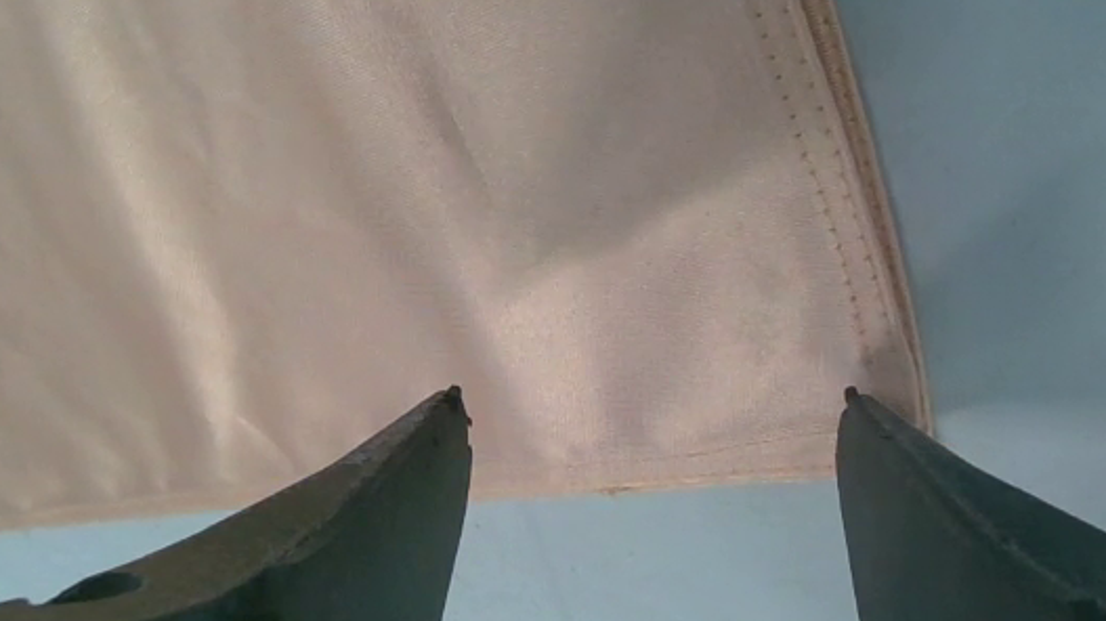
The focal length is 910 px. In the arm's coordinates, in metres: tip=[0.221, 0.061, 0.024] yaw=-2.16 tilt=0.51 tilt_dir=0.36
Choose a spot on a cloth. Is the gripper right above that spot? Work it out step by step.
Cloth: pixel (303, 114)
Going straight down, the gripper lands at: (690, 353)
Offset right in the picture ≈ -0.077 m
Offset up in the picture ≈ 0.033 m
Picture right, in the arm's axes = (cos(yaw), sin(yaw)) = (cos(-2.16), sin(-2.16)) = (-0.556, -0.831)
Picture up, in the arm's axes = (-sin(yaw), cos(yaw)) = (0.831, -0.556)
Move = offset right * picture right + offset up * picture up = -0.077 * (-0.556, -0.831) + 0.033 * (0.831, -0.556) = (0.070, 0.046) m
New position = tip + move = (0.221, 0.061) + (0.070, 0.046) = (0.291, 0.107) m
Distance to move = sqrt(0.070^2 + 0.046^2) = 0.084 m
Lined up (within 0.02 m)? 0.084 >= 0.02, so no
